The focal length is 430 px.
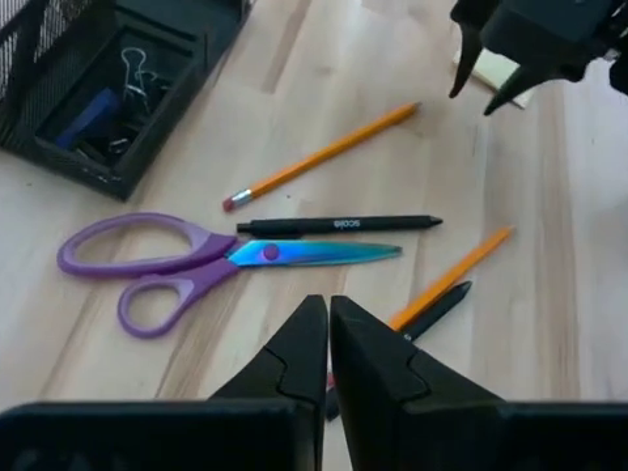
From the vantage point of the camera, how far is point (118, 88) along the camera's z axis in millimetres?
264

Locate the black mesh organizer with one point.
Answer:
(64, 79)

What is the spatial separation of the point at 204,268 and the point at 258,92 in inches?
5.90

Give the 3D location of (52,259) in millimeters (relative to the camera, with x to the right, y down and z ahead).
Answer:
(-152, 14, 237)

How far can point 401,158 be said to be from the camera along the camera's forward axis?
32.7 cm

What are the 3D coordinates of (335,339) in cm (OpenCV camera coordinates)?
(0.4, 2.2, 9.1)

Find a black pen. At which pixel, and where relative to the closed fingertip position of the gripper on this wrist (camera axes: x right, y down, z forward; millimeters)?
[340, 225], offset (13, -27, 173)

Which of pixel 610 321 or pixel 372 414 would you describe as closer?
pixel 372 414

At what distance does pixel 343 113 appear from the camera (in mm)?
333

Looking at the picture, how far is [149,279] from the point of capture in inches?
9.41

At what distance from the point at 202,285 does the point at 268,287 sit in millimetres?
41

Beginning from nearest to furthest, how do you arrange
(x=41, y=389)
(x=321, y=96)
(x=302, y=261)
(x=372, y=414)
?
1. (x=372, y=414)
2. (x=41, y=389)
3. (x=302, y=261)
4. (x=321, y=96)

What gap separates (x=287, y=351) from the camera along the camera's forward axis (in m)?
0.07

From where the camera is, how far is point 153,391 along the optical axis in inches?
8.79

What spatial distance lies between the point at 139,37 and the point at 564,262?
0.34 metres

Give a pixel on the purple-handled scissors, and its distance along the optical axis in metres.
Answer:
[195,255], 0.249 metres

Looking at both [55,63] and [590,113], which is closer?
[55,63]

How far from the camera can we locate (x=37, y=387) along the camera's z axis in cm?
21.0

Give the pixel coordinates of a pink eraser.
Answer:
[229, 204]

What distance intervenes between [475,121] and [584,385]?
0.21 m

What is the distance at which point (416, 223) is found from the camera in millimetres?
300
